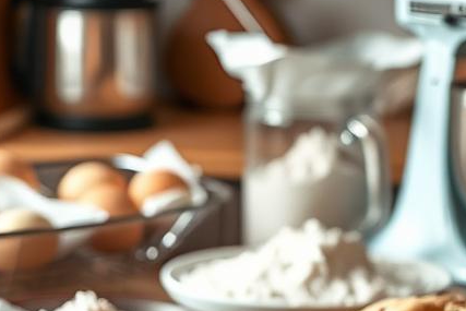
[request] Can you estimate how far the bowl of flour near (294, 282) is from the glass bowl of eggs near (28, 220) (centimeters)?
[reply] around 20.9 cm
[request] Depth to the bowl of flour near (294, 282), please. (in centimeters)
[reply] around 176.4 cm
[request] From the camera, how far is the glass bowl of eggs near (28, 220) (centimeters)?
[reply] around 177.5 cm
